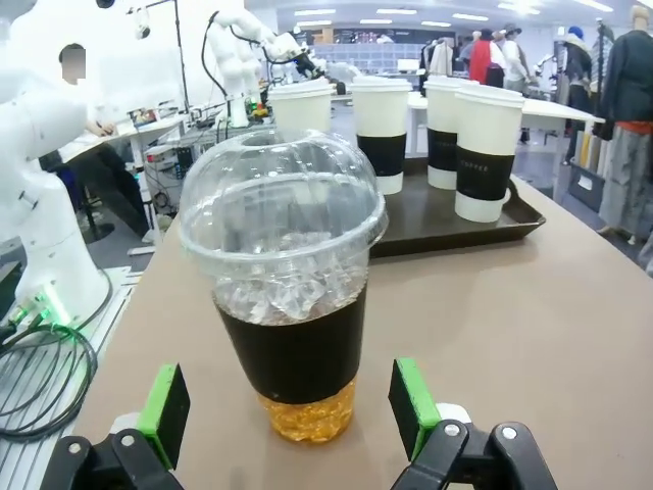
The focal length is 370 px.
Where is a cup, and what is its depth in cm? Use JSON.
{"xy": [380, 97], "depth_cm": 46.4}
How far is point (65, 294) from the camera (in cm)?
50.6
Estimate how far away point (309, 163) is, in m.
0.140
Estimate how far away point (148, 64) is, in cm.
182.8
